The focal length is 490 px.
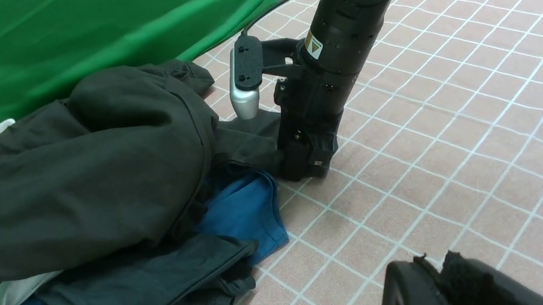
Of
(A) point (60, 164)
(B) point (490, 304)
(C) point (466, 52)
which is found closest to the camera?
(B) point (490, 304)

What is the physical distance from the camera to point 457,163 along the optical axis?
51.0 cm

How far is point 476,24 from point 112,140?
512mm

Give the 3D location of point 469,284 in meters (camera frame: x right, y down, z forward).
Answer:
(0.040, 0.027, 0.100)

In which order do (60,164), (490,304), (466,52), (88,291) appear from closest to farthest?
(490,304) < (88,291) < (60,164) < (466,52)

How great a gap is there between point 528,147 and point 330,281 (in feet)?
0.828

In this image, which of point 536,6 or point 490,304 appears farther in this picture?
point 536,6

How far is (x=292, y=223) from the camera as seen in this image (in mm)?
486

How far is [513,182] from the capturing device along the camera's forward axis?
48.3cm

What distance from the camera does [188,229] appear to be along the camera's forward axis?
0.463 metres

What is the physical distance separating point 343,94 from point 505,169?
0.613ft

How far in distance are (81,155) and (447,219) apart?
34.8 cm

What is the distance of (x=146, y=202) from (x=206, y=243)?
0.212 ft

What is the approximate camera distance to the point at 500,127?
1.771 ft

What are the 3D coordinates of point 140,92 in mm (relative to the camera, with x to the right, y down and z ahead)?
(-133, -61, 492)

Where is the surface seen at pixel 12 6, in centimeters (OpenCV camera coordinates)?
(-28.6, -16.1, 53.6)

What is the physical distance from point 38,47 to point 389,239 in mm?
452

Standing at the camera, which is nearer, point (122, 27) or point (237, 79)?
point (237, 79)

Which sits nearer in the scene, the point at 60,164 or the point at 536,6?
the point at 60,164

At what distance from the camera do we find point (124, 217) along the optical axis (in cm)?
41.1

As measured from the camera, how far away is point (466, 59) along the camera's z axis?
0.637 meters

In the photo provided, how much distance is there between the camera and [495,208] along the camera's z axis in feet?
1.520

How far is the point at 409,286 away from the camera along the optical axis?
0.327 feet
